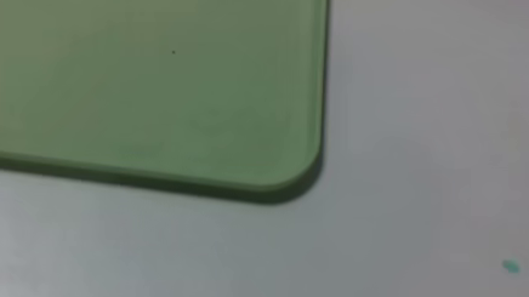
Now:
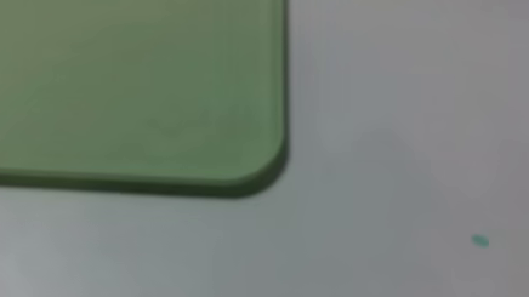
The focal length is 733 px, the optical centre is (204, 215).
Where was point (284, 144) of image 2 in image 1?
[320, 153]
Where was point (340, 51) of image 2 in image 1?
[382, 64]
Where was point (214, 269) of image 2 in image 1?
[241, 273]
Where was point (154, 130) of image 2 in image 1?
[190, 129]
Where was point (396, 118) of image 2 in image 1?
[434, 135]
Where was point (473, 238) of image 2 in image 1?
[505, 263]
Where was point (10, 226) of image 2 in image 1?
[39, 213]
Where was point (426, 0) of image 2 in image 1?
[472, 20]
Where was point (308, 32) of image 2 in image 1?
[351, 42]
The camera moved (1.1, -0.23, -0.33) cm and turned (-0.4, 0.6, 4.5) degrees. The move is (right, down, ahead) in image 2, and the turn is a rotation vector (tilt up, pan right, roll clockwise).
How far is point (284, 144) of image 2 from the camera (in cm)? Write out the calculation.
Match in image 1: (320, 153)
Lens distortion: small
With the camera's turn undone = (320, 153) rotated by (0.4, -0.6, -4.5) degrees = (307, 139)
Shift in x = 307 − 284 = 23 px
Pixels from centre = 307 − 204 = 103 px
Depth = (focal length × move right − pixels from centre × move ahead) ÷ shift = (733 × 1.1 − 103 × (-0.33)) ÷ 23 = (806.3 − (-33.99)) ÷ 23 = 840.29 ÷ 23 = 36.5 cm
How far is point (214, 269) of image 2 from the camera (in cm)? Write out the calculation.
Match in image 1: (241, 273)
Lens distortion: small
With the camera's turn undone = (241, 273) rotated by (0.4, -0.6, -4.5) degrees = (238, 265)
Shift in x = 238 − 214 = 24 px
Pixels from centre = 238 − 204 = 34 px
Depth = (focal length × move right − pixels from centre × move ahead) ÷ shift = (733 × 1.1 − 34 × (-0.33)) ÷ 24 = (806.3 − (-11.22)) ÷ 24 = 817.52 ÷ 24 = 34.1 cm
